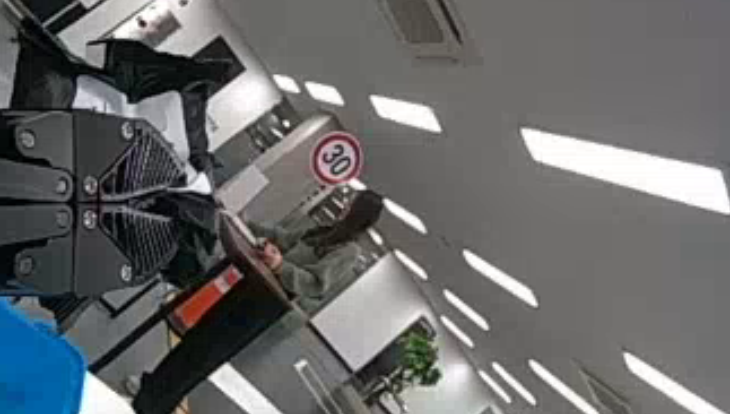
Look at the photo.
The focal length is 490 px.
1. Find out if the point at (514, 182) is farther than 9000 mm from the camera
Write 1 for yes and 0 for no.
0
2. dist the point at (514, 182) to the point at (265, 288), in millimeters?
Looks like 2410 mm.
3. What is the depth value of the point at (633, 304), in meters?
Looks like 3.57 m.
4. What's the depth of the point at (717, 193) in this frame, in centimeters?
Depth: 220 cm.
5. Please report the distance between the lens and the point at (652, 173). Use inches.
About 97 in.
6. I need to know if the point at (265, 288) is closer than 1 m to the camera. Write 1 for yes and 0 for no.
0
